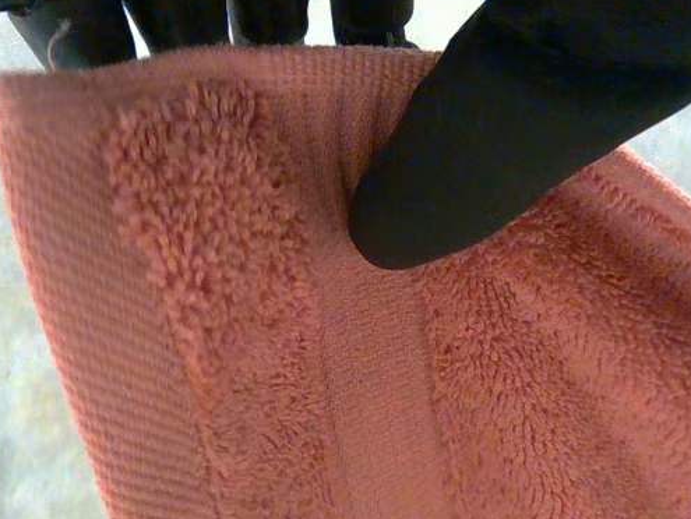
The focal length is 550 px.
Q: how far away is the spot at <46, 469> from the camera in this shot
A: About 575 millimeters
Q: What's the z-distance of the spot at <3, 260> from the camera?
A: About 627 millimeters
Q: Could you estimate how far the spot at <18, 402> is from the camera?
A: About 589 millimeters
